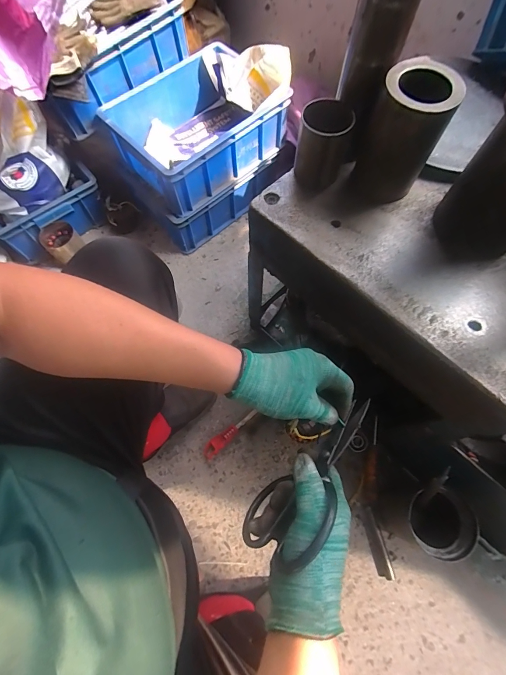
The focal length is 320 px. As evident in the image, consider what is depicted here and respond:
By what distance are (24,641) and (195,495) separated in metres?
0.58

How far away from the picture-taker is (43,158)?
79.0 centimetres

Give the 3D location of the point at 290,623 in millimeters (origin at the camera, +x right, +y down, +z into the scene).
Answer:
(31, 231, 260)

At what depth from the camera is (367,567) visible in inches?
27.27

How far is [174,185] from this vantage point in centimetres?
73.6

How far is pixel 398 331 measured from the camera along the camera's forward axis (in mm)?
421

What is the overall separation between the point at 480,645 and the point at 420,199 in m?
0.87

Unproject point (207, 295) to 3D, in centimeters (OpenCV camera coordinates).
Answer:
(-13.0, -12.0, 91.5)

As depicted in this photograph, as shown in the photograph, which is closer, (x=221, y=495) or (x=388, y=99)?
(x=388, y=99)

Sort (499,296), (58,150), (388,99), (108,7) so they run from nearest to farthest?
(388,99) → (499,296) → (108,7) → (58,150)

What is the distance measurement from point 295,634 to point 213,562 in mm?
519

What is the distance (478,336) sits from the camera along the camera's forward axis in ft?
1.31

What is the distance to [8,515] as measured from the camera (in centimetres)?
23.4

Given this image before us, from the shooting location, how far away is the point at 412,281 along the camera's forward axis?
428mm

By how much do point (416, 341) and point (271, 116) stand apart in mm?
692

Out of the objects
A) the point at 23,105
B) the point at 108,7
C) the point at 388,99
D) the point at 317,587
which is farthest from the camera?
the point at 108,7

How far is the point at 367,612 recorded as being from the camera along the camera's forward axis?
26.26 inches

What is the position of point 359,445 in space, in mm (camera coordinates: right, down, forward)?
(252, 256, 761)

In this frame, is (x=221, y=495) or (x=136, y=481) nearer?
(x=136, y=481)

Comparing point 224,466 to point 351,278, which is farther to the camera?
point 224,466

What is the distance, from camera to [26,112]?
710mm

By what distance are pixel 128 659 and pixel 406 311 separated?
43.3 cm

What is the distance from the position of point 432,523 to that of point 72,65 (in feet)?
3.92
